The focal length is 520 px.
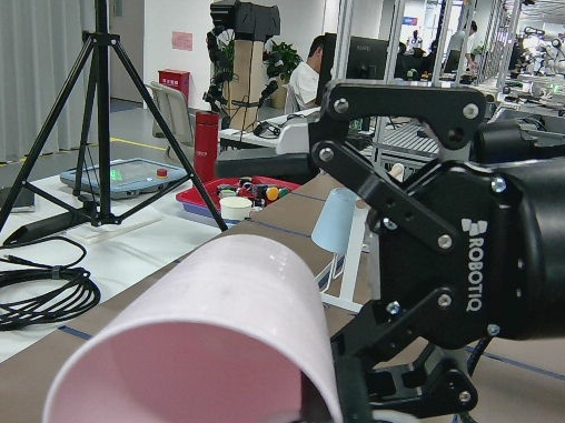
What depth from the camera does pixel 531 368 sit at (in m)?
0.672

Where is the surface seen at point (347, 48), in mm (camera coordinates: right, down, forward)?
(166, -417, 1306)

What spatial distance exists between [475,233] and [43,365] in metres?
0.542

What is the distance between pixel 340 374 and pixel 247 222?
3.028 feet

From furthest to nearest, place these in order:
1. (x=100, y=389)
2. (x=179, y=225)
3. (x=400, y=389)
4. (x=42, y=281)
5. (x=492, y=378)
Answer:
(x=179, y=225), (x=42, y=281), (x=492, y=378), (x=400, y=389), (x=100, y=389)

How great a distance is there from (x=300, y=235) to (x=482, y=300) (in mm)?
819

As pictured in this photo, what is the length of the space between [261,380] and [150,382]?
0.045m

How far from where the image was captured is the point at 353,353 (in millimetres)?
213

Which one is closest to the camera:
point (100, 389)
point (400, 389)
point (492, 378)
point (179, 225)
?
point (100, 389)

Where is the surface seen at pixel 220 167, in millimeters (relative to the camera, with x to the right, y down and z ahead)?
(-23, -17, 192)

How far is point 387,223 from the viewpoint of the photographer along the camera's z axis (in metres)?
0.199

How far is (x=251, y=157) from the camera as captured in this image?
0.631 feet

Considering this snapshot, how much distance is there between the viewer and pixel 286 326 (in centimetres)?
13.1

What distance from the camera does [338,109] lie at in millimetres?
185

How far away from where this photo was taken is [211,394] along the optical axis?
18.6 centimetres

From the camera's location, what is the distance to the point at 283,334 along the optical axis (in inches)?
4.96

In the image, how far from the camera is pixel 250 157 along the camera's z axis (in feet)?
0.632

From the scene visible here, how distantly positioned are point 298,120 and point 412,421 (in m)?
0.117

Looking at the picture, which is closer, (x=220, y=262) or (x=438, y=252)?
(x=220, y=262)

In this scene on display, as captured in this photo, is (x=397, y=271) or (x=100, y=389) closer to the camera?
(x=100, y=389)

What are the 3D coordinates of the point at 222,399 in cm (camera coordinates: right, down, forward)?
(-2.1, 6.7, 18.7)

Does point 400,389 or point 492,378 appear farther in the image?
point 492,378

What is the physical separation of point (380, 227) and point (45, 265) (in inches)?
34.04
